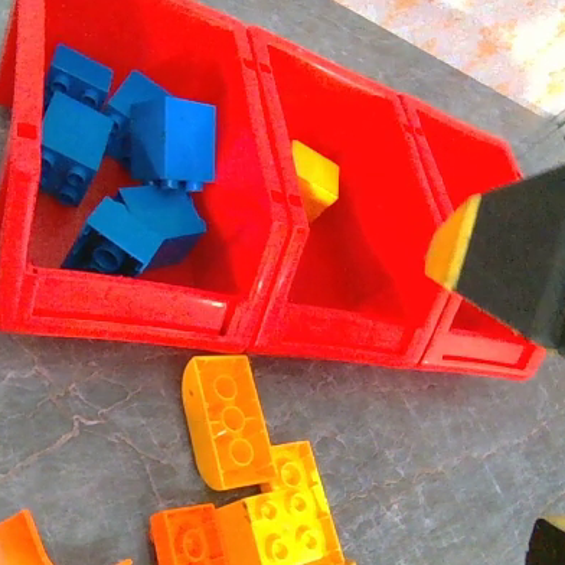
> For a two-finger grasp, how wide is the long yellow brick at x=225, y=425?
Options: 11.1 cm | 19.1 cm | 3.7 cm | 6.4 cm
3.7 cm
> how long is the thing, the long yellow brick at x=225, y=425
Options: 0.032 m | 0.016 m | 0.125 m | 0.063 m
0.063 m
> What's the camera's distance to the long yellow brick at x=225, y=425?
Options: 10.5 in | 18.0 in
10.5 in
